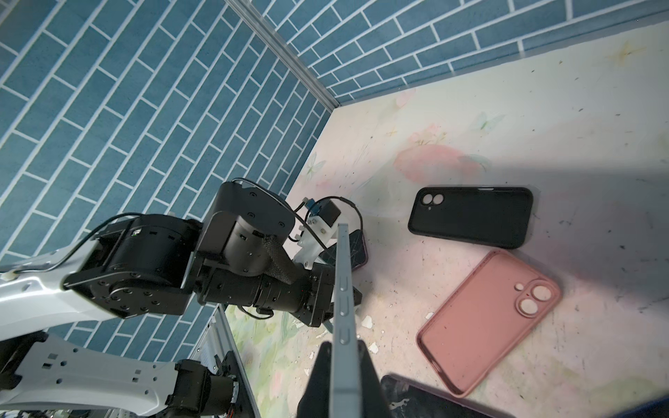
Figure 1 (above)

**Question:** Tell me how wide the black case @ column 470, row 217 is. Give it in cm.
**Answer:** 7.7 cm.

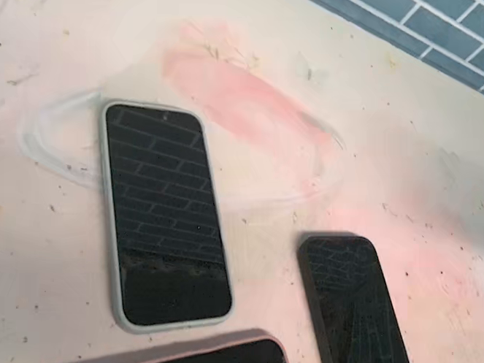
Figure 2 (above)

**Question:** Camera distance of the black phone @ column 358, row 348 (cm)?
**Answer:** 35.5 cm.

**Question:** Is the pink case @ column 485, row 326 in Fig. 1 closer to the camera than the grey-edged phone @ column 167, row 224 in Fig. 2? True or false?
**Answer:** True.

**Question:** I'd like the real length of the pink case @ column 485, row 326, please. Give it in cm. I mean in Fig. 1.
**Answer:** 15.3 cm.

